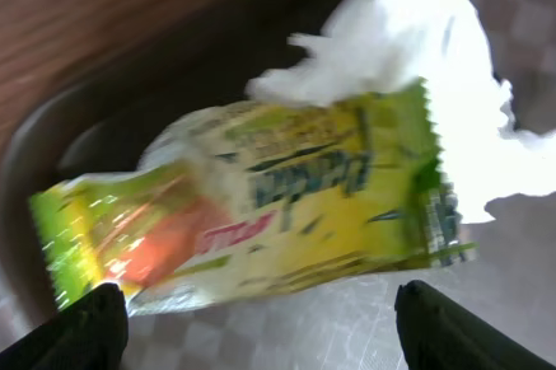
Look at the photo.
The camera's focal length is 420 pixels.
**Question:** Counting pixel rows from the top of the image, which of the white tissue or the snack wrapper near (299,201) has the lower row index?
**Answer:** the white tissue

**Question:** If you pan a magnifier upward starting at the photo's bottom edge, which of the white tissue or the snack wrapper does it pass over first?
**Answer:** the snack wrapper

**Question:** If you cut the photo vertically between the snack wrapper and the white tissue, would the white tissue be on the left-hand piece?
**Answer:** no

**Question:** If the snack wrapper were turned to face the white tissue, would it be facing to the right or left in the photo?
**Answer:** right

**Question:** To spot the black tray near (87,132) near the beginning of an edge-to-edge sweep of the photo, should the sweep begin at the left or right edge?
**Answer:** left

